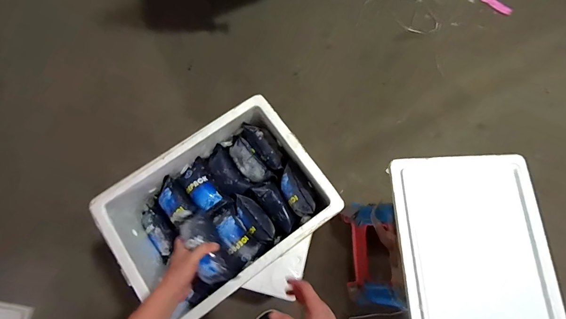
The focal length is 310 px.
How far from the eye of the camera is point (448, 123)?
1.491 meters

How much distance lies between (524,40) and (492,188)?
119.9 cm

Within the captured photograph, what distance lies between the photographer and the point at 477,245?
2.614 ft

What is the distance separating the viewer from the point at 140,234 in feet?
2.705

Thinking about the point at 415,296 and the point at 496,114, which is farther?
the point at 496,114

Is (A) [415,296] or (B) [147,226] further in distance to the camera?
(B) [147,226]

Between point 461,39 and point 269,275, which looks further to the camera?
point 461,39

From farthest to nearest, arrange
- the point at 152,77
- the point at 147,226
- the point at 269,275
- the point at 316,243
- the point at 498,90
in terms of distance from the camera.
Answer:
1. the point at 152,77
2. the point at 498,90
3. the point at 316,243
4. the point at 269,275
5. the point at 147,226

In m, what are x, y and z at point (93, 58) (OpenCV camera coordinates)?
(-0.982, -0.525, 1.588)

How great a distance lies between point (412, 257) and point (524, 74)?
1.266 metres

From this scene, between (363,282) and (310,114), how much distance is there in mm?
829

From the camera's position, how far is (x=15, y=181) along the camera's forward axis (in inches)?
60.28

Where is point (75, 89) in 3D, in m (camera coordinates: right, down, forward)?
(-1.065, -0.356, 1.566)

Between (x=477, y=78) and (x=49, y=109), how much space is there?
6.993 feet

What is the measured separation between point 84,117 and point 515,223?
76.27 inches

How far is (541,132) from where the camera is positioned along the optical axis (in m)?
1.425

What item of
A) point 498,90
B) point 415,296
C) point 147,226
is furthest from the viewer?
point 498,90

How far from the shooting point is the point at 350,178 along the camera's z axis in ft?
4.619

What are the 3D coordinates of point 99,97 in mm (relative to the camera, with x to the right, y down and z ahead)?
(-1005, -338, 1670)

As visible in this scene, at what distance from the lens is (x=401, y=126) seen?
1.492m

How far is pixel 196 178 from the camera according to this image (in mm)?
815

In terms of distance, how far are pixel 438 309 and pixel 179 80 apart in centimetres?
158.7

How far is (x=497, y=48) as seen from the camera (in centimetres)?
153.6
